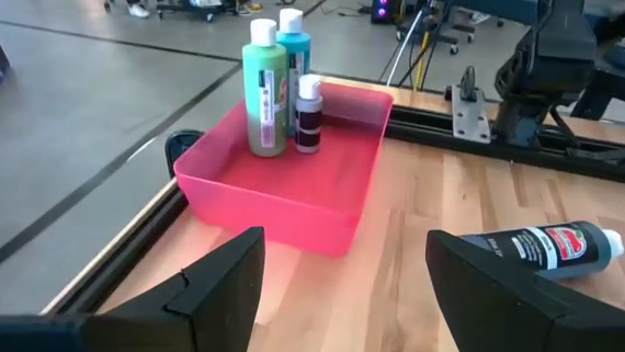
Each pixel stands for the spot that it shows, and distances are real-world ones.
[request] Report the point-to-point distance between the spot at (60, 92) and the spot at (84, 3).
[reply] roughly 2.29 m
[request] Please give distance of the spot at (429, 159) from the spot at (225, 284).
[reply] roughly 0.45 m
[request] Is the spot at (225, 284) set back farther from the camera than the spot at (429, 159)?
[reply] no
